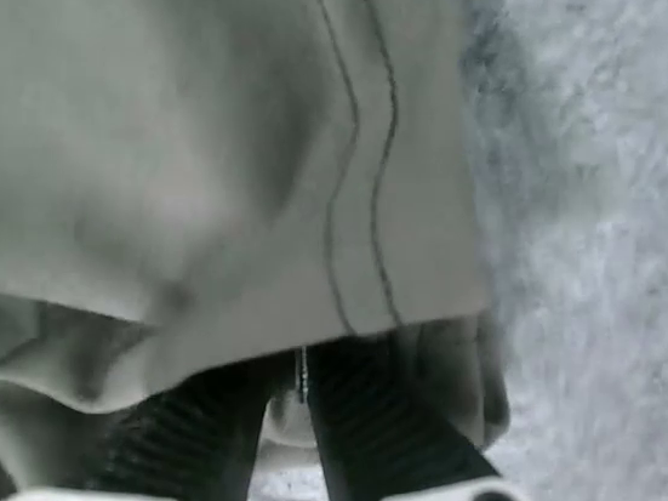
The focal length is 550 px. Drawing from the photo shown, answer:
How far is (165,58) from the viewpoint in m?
0.09

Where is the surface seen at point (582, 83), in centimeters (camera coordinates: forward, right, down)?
(9.4, 4.2, -2.8)

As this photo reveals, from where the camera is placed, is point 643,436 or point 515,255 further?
point 643,436

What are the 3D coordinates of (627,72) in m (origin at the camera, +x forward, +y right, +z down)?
(0.092, 0.049, -0.030)

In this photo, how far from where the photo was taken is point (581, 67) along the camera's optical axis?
0.303 feet

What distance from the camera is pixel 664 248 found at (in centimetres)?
11.2

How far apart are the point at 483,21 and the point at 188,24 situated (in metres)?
0.05

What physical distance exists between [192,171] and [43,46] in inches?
1.20

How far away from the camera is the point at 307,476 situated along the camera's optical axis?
0.16m

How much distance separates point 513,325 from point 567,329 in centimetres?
1.2

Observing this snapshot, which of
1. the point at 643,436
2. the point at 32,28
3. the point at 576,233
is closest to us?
the point at 32,28

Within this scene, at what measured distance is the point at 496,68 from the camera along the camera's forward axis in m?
0.09

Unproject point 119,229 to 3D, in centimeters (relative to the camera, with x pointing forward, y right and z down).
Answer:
(10.8, -4.2, -0.4)

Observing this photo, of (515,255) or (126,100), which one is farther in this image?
(515,255)

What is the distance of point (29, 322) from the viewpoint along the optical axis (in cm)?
12.4

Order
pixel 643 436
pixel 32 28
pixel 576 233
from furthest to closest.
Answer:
pixel 643 436, pixel 576 233, pixel 32 28

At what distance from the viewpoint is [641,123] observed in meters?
0.10

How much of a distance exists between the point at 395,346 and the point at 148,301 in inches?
2.13

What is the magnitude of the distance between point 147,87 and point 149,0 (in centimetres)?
1.4

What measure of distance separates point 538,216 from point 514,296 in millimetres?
20

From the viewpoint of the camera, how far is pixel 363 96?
9.3cm

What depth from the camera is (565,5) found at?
87 millimetres

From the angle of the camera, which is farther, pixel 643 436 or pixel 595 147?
pixel 643 436
